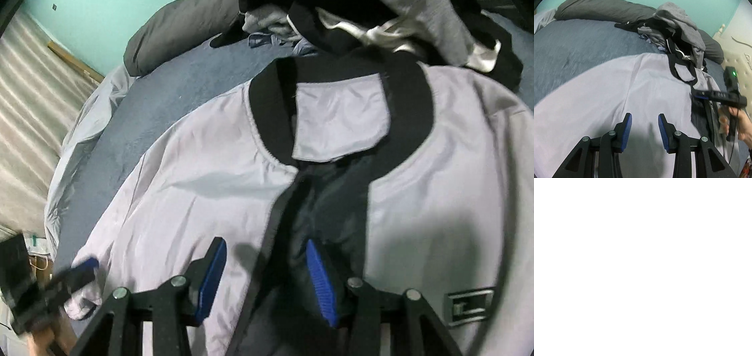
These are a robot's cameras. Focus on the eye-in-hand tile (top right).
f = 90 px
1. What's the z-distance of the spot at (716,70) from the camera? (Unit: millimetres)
The spot at (716,70) sits about 650 mm away.
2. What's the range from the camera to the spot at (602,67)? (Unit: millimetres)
The depth is 190 mm.
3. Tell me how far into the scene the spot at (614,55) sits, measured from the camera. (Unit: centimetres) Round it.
It's roughly 27 cm from the lens.
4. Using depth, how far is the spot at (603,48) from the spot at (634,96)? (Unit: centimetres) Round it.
Roughly 22 cm.
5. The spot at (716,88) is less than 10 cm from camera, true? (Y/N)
N
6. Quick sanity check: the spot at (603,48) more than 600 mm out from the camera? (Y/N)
N
